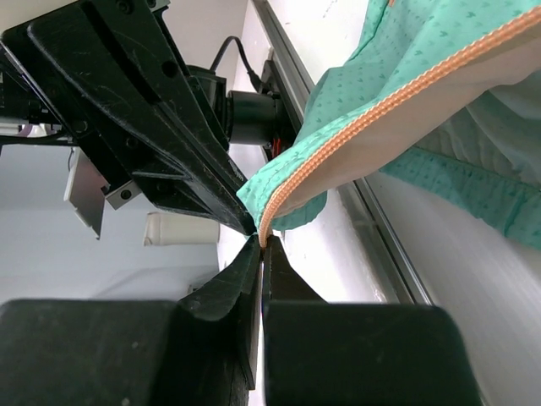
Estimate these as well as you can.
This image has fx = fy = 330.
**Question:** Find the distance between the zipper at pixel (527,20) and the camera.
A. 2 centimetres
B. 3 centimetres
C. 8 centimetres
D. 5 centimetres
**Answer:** C

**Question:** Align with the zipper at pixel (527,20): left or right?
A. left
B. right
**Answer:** B

